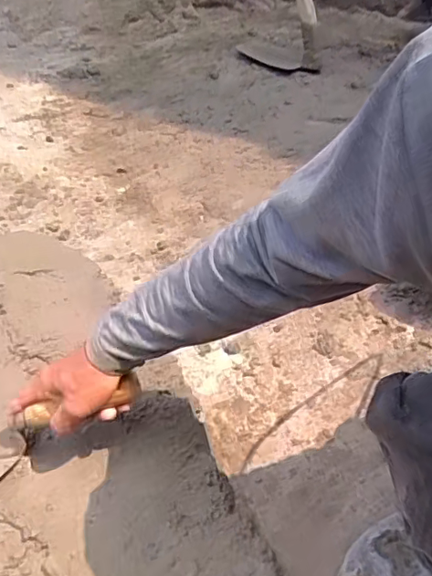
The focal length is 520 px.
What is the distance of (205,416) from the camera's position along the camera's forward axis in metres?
0.670

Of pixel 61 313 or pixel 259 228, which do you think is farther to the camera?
pixel 61 313

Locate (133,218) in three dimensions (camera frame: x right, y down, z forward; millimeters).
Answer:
(-148, -126, 956)

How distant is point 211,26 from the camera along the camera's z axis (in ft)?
6.589

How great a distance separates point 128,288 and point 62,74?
1.054 metres

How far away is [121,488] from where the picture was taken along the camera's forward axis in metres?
0.580

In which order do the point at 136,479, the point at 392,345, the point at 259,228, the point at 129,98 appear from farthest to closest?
1. the point at 129,98
2. the point at 392,345
3. the point at 136,479
4. the point at 259,228

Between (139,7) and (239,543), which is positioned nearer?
(239,543)

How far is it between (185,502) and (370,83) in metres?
1.438

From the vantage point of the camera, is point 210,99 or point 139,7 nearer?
point 210,99

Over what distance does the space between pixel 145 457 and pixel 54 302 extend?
0.296 metres

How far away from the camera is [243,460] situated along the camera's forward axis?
2.067 ft

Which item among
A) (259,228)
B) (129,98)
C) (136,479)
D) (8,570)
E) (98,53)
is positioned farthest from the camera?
(98,53)

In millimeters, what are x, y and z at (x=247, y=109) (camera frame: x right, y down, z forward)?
(94, -522, 1508)

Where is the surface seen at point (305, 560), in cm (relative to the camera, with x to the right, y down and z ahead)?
(9.4, 28.3, 54.3)

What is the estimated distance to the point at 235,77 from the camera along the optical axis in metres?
1.677

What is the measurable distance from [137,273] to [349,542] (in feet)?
1.635

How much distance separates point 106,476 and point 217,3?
208.9cm

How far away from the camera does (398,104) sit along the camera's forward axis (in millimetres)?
249

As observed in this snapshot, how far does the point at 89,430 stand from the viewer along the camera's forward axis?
2.034 feet

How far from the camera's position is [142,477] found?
0.590 metres

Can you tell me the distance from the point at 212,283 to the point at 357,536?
13.05 inches

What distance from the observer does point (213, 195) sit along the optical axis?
1.014 meters
